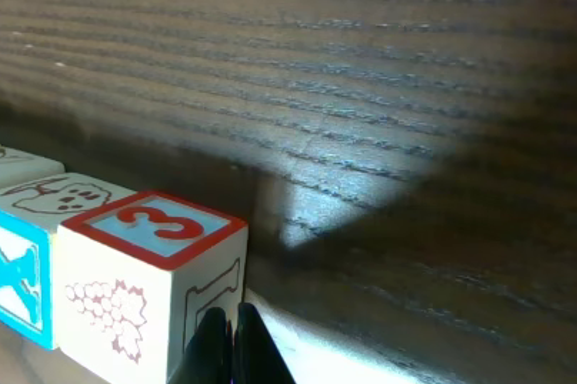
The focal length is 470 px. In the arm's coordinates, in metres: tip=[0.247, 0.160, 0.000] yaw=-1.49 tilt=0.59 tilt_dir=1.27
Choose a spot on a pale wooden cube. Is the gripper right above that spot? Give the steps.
Pale wooden cube: pixel (149, 253)
Going straight down, the gripper lands at: (256, 313)
Error right in the image ≈ -0.008 m
Error up in the image ≈ 0.023 m
Image right, in the arm's axes = (cos(yaw), sin(yaw)) = (cos(-1.49), sin(-1.49)) = (0.081, -0.997)
Image up, in the arm's axes = (-sin(yaw), cos(yaw)) = (0.997, 0.081)
Move = error right × image right + error up × image up = -0.008 × (0.081, -0.997) + 0.023 × (0.997, 0.081) = (0.022, 0.010) m
New position = tip + move = (0.247, 0.160) + (0.022, 0.010) = (0.269, 0.170) m
Distance to move = √(0.022² + 0.010²) = 0.024 m
Lined up (within 0.02 m)? 0.024 ≥ 0.02, so no
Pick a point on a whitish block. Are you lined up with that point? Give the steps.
Whitish block: pixel (16, 214)
Going straight down, the gripper lands at: (256, 313)
Error right in the image ≈ -0.043 m
Error up in the image ≈ 0.025 m
Image right, in the arm's axes = (cos(yaw), sin(yaw)) = (cos(-1.49), sin(-1.49)) = (0.081, -0.997)
Image up, in the arm's axes = (-sin(yaw), cos(yaw)) = (0.997, 0.081)
Move = error right × image right + error up × image up = -0.043 × (0.081, -0.997) + 0.025 × (0.997, 0.081) = (0.021, 0.045) m
New position = tip + move = (0.247, 0.160) + (0.021, 0.045) = (0.268, 0.205) m
Distance to move = √(0.021² + 0.045²) = 0.050 m
Lined up (within 0.02 m)? 0.050 ≥ 0.02, so no
